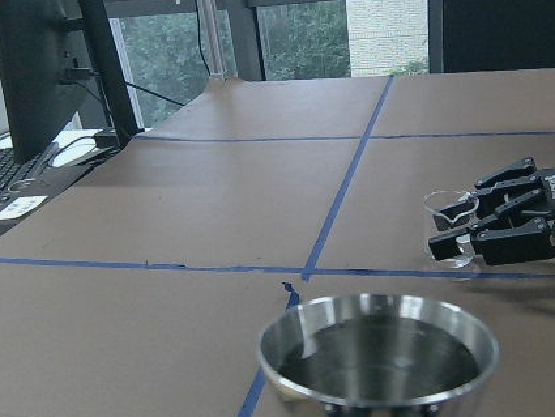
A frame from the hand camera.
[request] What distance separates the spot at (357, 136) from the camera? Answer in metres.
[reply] Estimated at 0.957 m.
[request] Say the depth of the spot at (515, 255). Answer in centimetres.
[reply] Roughly 48.3 cm from the viewpoint.
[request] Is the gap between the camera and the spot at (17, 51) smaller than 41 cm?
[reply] no
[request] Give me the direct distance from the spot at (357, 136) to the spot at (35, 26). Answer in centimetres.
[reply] 51.4 cm
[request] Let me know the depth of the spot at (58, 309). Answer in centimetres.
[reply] Maybe 59.4 cm.
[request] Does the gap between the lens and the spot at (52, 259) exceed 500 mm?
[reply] yes
